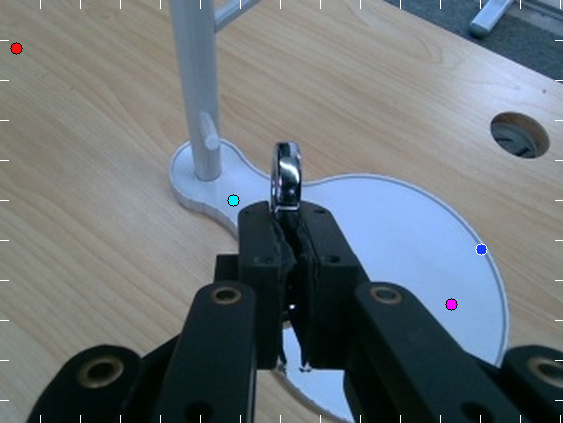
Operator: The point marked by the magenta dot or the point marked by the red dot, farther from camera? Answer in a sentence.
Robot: The point marked by the red dot is the more distant one.
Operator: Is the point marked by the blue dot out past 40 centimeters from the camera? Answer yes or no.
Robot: No.
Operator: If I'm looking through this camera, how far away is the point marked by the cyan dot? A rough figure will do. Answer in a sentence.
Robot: It's 28 centimeters away.
